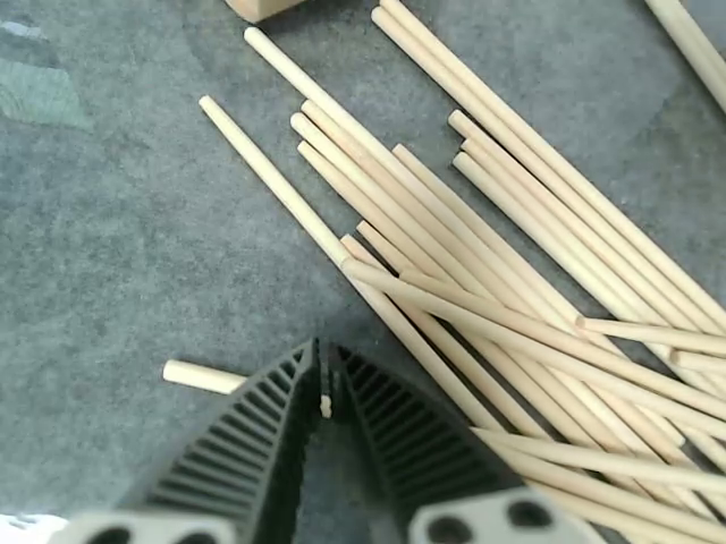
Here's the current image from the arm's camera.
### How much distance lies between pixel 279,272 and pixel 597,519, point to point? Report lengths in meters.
0.119 meters

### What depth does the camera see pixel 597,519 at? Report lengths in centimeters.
15.1 centimeters

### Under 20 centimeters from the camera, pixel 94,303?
yep

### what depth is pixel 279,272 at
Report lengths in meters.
0.157 meters

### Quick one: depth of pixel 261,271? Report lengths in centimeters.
15.6 centimeters

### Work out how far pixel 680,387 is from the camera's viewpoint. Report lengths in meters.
0.165 meters

